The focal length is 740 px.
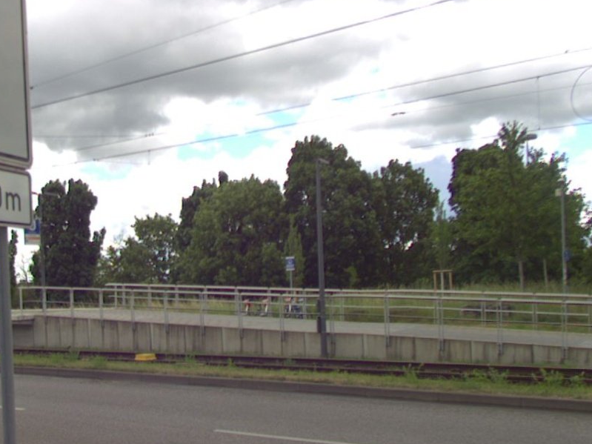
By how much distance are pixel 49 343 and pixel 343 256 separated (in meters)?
24.5

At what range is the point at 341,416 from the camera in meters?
8.98

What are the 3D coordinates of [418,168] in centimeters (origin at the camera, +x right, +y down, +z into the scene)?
(751, -321, 5042)

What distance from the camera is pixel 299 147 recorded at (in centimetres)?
4727

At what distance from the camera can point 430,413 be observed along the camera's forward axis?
925 centimetres

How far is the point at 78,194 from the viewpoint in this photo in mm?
55673

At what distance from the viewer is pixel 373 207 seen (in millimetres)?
46194

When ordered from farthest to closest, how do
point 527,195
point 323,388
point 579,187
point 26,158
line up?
point 579,187 > point 527,195 > point 323,388 > point 26,158

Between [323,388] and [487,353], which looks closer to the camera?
[323,388]

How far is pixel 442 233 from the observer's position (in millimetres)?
37676

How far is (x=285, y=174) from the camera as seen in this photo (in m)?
49.0

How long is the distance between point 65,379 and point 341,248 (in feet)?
103

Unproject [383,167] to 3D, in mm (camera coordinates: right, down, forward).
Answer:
(5155, -3170, 48458)

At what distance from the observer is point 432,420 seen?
29.2ft

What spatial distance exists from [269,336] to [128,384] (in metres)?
7.20

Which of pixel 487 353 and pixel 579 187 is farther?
pixel 579 187

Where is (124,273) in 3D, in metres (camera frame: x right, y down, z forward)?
(-9.64, 2.81, 41.13)

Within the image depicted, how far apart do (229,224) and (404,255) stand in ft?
38.0

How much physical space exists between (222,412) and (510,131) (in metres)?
27.2

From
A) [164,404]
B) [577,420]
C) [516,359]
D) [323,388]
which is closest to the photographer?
[577,420]

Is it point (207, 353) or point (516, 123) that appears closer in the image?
point (207, 353)

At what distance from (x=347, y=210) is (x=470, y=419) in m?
35.3

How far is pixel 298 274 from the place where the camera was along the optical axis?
39489mm
